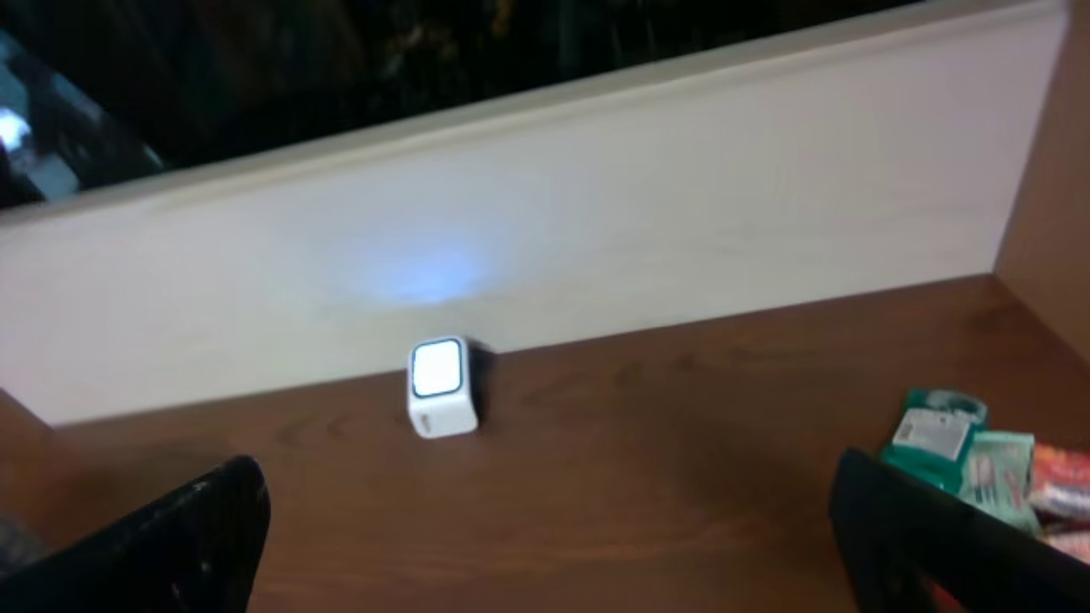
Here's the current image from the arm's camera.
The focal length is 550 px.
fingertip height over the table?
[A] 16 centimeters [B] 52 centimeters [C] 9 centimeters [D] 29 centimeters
B

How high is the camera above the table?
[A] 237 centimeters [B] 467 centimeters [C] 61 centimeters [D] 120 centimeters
C

